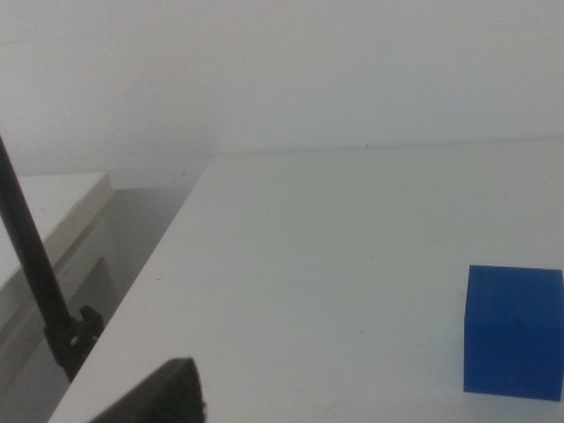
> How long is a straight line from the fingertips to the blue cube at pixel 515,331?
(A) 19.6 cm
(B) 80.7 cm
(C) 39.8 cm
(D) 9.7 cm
(A)
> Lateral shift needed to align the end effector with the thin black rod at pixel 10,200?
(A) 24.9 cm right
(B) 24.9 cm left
(B)
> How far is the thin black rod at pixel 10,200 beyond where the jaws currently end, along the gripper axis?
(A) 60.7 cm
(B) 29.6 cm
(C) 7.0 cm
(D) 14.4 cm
(B)
